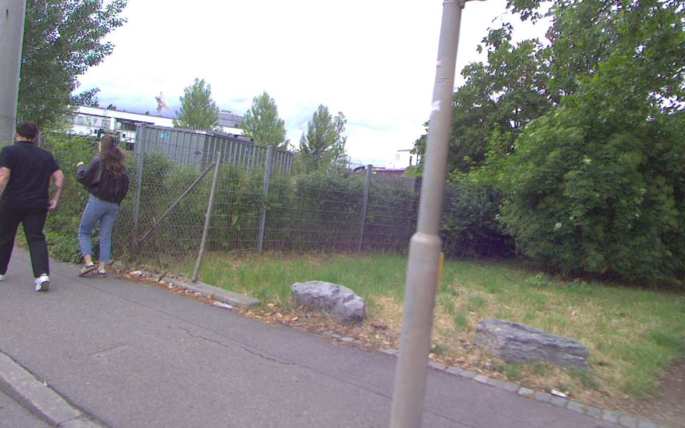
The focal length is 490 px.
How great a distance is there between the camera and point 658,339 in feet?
19.2

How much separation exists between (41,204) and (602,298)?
8602 millimetres

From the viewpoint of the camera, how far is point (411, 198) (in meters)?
11.8

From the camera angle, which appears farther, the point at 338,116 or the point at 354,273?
the point at 338,116

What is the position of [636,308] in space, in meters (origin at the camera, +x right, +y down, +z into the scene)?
(4.90, 1.52, 7.89)

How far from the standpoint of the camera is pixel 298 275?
7052 mm

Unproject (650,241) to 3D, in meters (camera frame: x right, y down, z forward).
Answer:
(6.55, 0.56, 10.02)

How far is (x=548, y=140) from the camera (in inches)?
432

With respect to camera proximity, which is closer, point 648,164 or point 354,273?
point 354,273

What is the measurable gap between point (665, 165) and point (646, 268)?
101 inches

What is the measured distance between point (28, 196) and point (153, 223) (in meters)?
2.63

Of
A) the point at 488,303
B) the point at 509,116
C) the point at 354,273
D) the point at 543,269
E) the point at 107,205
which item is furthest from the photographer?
the point at 509,116

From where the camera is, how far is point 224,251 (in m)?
8.39

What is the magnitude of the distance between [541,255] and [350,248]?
4.54 m

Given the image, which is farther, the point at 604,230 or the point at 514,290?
the point at 604,230

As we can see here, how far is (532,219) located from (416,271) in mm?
3472

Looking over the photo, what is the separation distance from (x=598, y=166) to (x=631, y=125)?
2672mm

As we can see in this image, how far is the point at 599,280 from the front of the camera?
1155 centimetres

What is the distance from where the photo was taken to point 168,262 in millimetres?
7108

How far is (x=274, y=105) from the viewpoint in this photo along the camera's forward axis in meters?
53.3

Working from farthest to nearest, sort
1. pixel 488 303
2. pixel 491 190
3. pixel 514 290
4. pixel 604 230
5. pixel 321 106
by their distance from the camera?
pixel 321 106
pixel 491 190
pixel 604 230
pixel 514 290
pixel 488 303

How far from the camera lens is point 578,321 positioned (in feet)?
21.3

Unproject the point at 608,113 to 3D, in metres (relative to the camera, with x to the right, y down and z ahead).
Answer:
(5.80, -2.10, 10.25)
